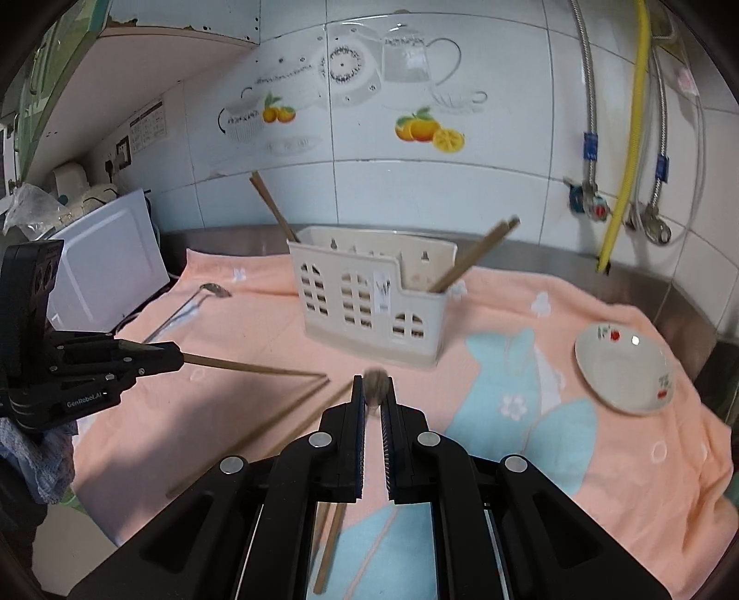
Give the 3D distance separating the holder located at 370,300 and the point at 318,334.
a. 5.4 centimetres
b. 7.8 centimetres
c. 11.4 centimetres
c.
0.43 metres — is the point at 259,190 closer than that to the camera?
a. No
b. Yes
b.
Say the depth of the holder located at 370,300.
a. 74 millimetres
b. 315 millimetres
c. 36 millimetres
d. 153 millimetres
b.
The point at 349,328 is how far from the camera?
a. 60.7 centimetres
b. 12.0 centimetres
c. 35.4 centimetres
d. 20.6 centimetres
c.
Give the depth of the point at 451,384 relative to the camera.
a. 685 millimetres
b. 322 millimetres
b.
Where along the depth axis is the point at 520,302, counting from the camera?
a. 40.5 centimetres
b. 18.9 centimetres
a.
